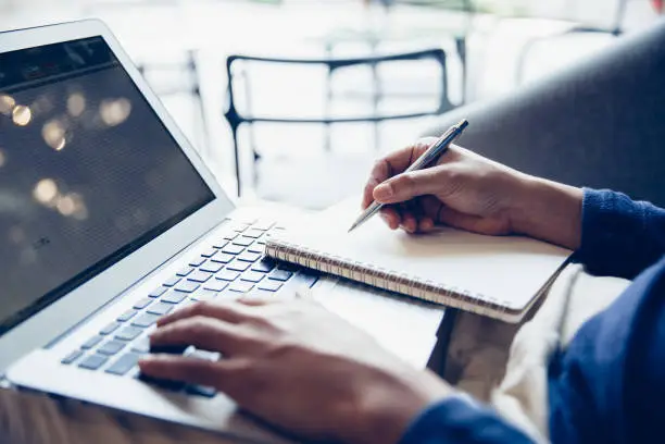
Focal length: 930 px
[INFO] object length the spiral notebook: 19.7 centimeters
[INFO] estimated depth of the laptop keyboard: 63.6 centimeters
[INFO] measured distance the laptop keyboard at [187, 288] to the pen at [418, 165]: 20.9 centimeters
[INFO] 3D distance between the notebook spiral binding at [385, 279] and the spiral notebook at [427, 262]: 3.7 centimeters
[INFO] width (the notebook spiral binding): 1.2 centimeters
